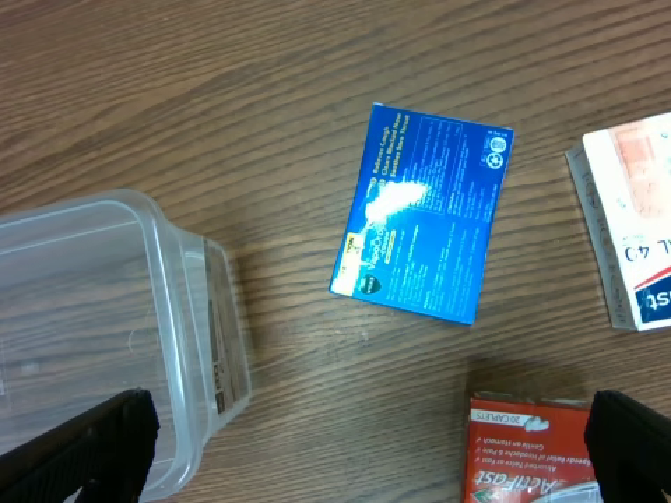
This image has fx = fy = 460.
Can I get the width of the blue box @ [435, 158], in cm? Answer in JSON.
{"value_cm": 7.5}
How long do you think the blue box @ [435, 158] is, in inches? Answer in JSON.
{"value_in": 4.4}
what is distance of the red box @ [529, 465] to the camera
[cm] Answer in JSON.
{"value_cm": 23.0}
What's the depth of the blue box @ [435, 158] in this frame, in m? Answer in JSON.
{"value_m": 0.254}
